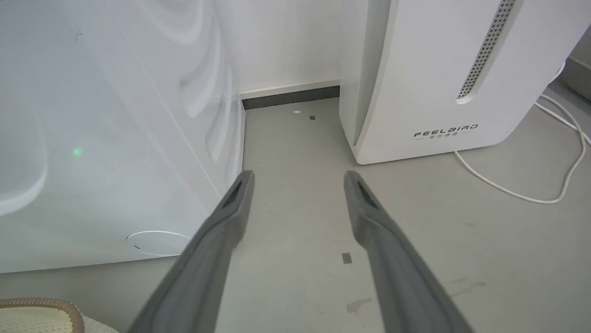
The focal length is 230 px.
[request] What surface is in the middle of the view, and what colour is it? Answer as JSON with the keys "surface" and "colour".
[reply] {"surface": "floor", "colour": "grey"}
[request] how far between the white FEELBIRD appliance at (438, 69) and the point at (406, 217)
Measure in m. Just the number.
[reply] 0.294
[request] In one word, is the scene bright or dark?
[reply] Bright
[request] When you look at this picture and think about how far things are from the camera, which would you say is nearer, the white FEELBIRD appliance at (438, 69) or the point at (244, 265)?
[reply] white FEELBIRD appliance at (438, 69)
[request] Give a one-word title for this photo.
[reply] Floor
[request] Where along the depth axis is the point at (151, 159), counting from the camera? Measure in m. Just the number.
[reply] 0.248
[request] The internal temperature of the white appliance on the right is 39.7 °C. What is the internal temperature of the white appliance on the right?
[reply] 39.7 °C
